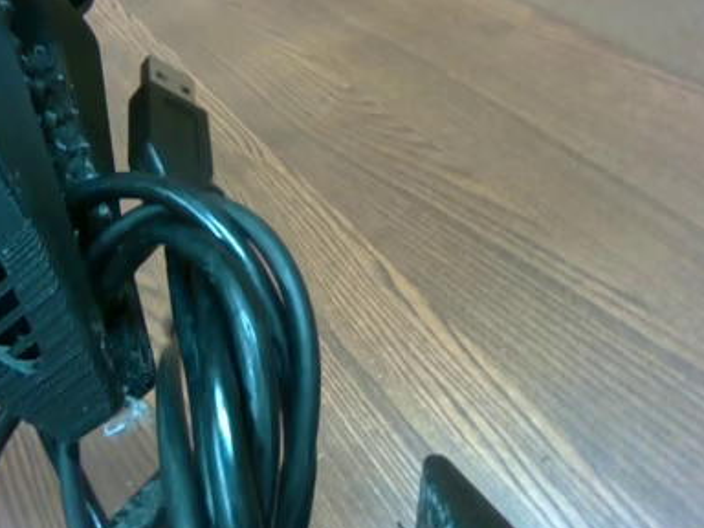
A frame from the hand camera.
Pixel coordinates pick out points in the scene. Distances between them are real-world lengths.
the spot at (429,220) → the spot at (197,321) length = 42.4 centimeters
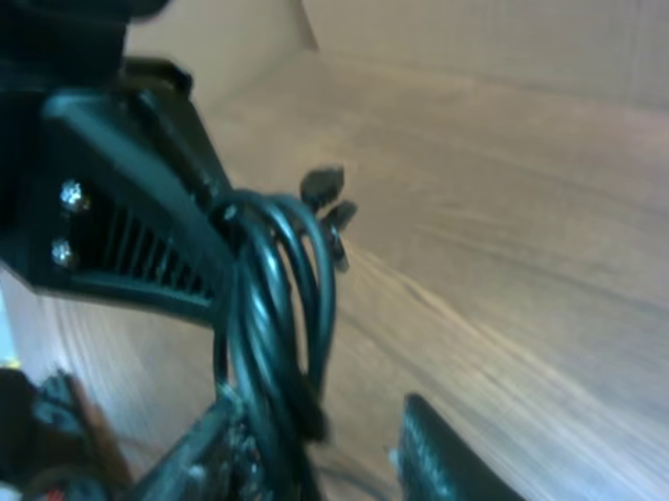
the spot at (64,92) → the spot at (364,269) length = 43.7 centimeters
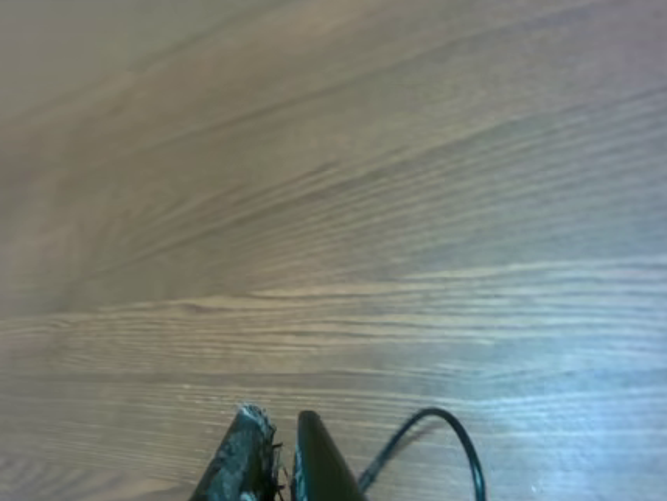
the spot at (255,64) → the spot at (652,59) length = 38.8 centimeters
